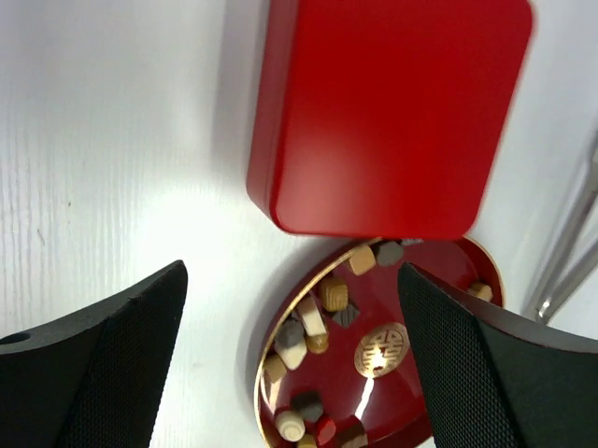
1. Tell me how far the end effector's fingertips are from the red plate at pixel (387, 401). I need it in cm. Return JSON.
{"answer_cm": 35.7}
